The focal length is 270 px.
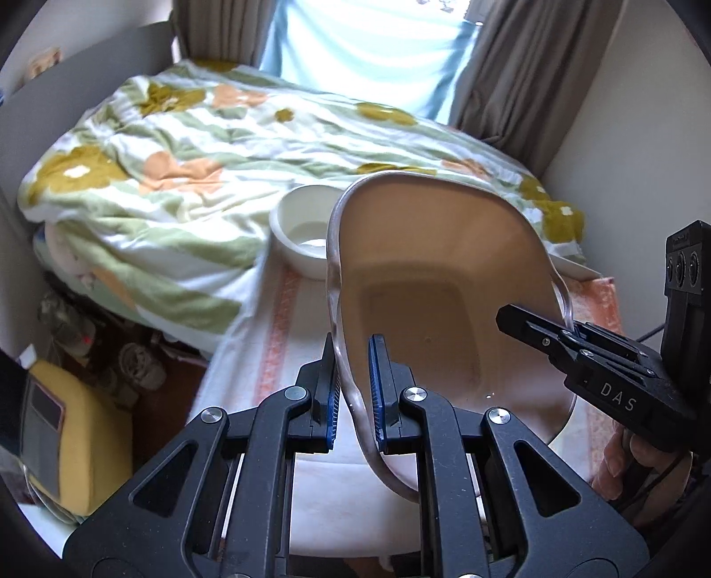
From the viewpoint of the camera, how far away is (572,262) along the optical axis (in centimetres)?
39.9

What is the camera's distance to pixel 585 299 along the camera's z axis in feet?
1.35

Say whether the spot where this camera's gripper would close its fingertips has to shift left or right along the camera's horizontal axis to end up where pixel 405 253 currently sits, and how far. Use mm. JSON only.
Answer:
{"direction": "right", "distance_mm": 31}

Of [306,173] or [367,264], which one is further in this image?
[306,173]

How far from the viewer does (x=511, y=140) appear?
1.16 meters

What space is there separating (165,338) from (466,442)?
3.148 ft

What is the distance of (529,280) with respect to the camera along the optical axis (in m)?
0.15

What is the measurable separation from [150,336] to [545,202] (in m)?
1.51

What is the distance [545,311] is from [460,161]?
0.92m

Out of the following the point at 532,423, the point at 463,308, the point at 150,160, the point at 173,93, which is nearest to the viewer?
the point at 532,423

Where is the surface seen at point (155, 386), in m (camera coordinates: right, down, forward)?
(-0.699, 0.394, 0.712)

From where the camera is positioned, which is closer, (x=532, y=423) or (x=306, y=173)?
(x=532, y=423)

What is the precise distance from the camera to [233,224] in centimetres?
49.1

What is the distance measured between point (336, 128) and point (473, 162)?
535mm

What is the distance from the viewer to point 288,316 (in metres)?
0.27

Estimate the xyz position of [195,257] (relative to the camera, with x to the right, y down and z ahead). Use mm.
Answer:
(-288, -30, 435)

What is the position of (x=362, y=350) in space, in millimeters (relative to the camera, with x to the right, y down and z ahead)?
(4, 42, 147)

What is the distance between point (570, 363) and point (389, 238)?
0.408ft

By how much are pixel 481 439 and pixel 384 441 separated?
28 millimetres

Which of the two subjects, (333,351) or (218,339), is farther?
(218,339)

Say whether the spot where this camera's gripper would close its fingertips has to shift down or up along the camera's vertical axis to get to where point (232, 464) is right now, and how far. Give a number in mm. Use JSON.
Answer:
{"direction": "down", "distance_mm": 21}

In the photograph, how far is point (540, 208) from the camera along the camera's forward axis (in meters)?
0.82

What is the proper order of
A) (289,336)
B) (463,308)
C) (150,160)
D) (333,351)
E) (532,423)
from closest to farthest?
(333,351) → (532,423) → (463,308) → (289,336) → (150,160)

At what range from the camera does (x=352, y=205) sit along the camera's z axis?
0.13 metres

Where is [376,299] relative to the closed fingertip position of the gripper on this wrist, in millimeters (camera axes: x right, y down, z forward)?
(13, -19, 31)

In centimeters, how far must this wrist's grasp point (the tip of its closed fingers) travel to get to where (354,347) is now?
1.6

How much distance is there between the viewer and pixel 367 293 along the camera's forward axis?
0.16 meters
